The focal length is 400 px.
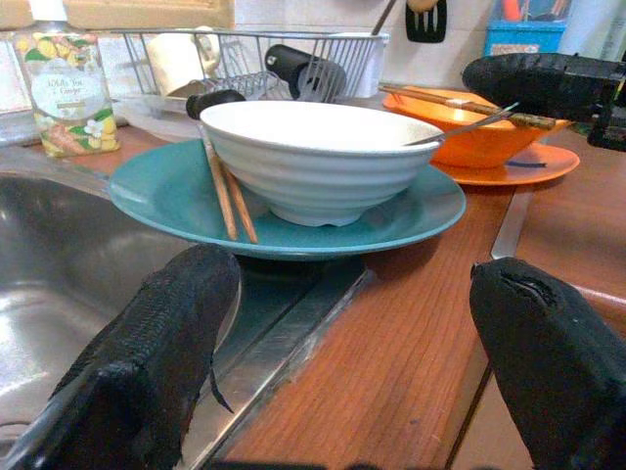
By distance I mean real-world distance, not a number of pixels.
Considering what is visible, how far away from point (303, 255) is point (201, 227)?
0.314 ft

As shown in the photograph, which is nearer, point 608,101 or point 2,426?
point 608,101

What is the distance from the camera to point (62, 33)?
0.388 m

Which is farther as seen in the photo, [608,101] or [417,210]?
[417,210]

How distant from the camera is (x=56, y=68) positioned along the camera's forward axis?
39.2 cm

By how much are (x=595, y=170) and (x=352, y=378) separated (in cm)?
42.0

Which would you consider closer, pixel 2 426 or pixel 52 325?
pixel 2 426

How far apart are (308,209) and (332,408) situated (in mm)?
123

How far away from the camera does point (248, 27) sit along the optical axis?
79.5 centimetres

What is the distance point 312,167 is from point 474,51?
666mm

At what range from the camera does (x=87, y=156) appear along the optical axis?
43.6cm

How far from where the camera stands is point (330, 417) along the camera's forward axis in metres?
0.159

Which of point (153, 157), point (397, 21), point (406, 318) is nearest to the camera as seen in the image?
point (406, 318)

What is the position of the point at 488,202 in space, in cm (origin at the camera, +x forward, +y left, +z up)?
(34.8, -15.3, 3.1)

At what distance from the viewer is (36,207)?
0.376m

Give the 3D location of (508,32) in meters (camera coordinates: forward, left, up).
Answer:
(0.583, -0.286, 0.304)

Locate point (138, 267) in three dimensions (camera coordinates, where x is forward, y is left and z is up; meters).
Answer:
(0.346, 0.156, -0.027)

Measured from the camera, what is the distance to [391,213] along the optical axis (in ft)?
0.927

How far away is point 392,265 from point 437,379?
8.8cm

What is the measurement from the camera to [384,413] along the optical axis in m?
0.161

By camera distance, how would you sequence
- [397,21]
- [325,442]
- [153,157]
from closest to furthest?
[325,442] < [153,157] < [397,21]

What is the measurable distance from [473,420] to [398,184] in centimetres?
13.7

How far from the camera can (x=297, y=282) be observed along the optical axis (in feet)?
0.747
